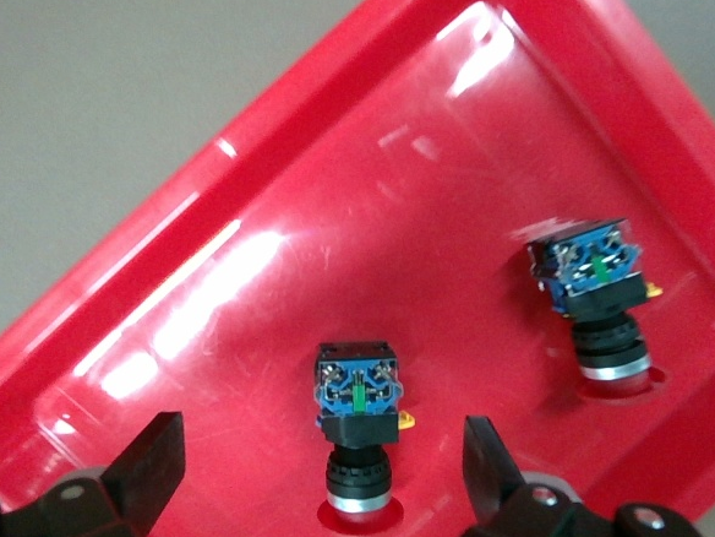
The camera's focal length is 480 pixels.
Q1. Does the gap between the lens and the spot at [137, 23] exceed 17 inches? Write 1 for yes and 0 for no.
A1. 0

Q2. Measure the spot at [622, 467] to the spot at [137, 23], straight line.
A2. 12.2 inches

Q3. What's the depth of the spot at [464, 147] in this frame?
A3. 8.6 inches

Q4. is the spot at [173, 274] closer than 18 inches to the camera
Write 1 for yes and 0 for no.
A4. 1

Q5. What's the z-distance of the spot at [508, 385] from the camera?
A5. 9.1 inches

